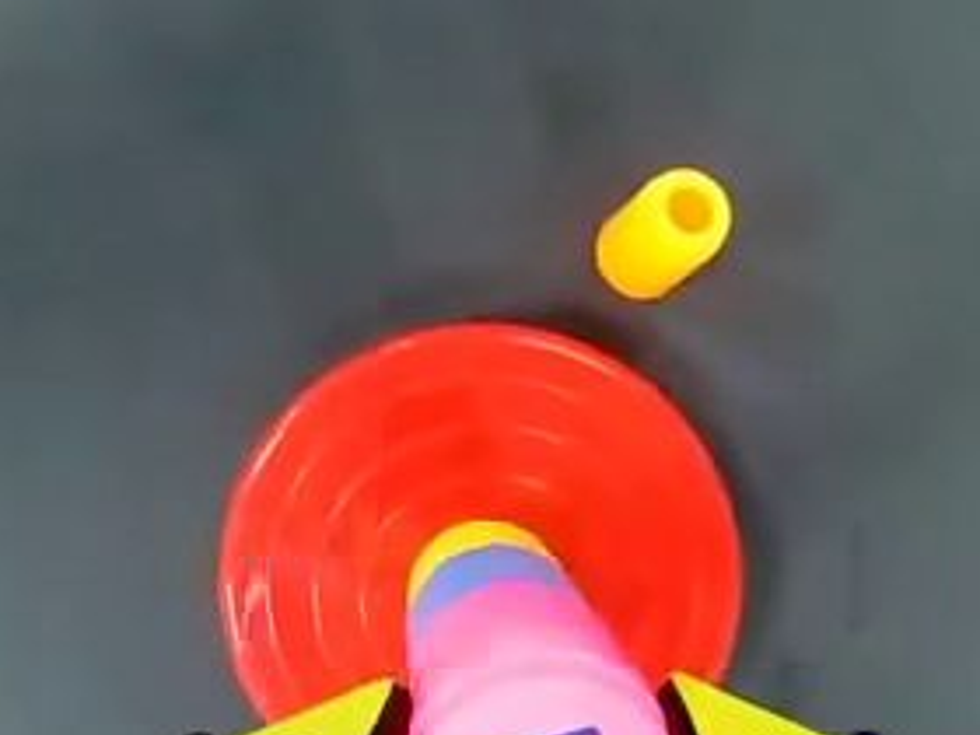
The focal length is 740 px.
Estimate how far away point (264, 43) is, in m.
0.237
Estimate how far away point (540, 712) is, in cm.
8.7
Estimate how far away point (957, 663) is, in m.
0.275
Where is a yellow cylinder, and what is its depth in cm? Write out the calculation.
Pixel: (659, 236)
Opposite edges: (630, 199), (699, 268)
Apparent span = √((699 - 630)² + (268 - 199)²) = 98 px
True span ≈ 2.9 cm
Depth = focal length × true span / apparent span = 740 × 2.9 / 98 = 21.9 cm
